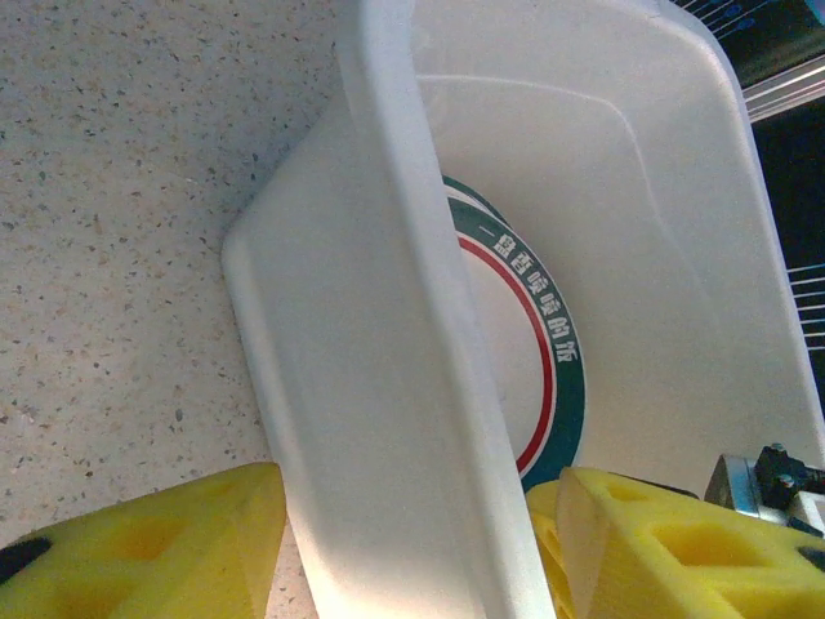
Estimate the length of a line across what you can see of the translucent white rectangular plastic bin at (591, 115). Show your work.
Actual span ~ 26.1 cm
Edges: (249, 359), (773, 228)
Apparent span = sqrt((773 - 249)**2 + (359 - 228)**2) = 540 px
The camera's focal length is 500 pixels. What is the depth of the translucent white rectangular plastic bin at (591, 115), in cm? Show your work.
Depth = focal length * actual span / apparent span = 500 * 26.1 / 540 = 24.2 cm
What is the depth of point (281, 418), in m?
0.227
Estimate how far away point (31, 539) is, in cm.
6.4
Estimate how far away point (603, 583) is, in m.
0.072
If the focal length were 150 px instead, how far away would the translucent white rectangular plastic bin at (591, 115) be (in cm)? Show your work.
Depth = focal length * actual span / apparent span = 150 * 26.1 / 540 = 7.2 cm
